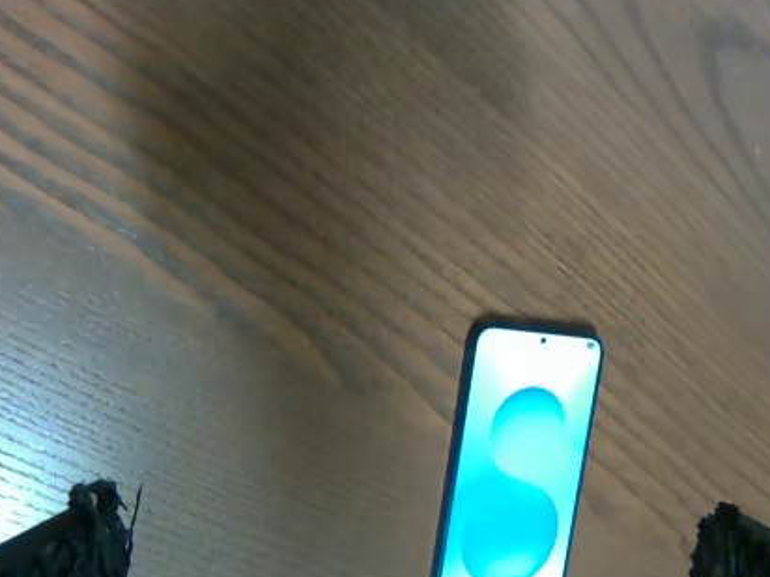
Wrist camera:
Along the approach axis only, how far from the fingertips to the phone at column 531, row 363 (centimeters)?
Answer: 18.2 cm.
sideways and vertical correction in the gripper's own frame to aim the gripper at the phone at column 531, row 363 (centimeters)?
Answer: Shift 5.8 cm to the right and 6.9 cm down.
